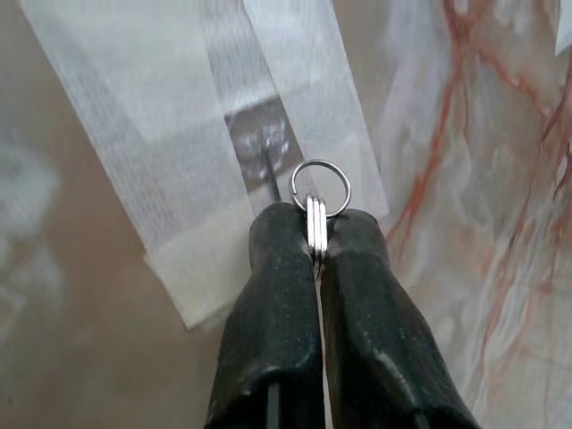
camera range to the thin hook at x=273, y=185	11.6 cm
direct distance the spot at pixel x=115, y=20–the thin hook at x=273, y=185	6.0 cm
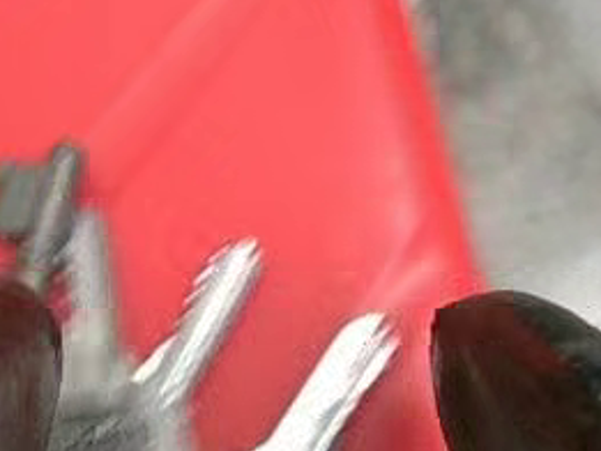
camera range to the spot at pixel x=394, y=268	12.6 cm
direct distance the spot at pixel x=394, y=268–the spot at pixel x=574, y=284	50.5 cm
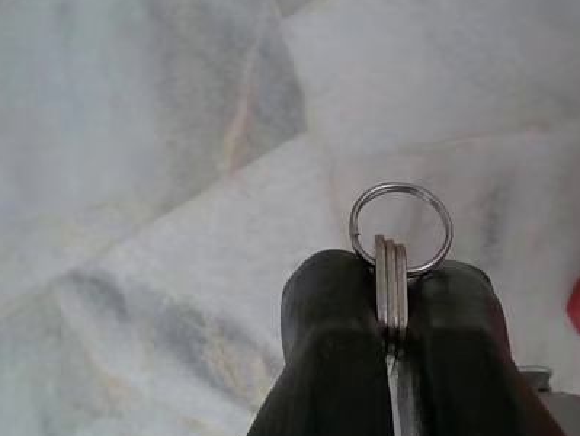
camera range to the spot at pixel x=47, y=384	69.9 cm
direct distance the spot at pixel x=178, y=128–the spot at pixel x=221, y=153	6.0 cm
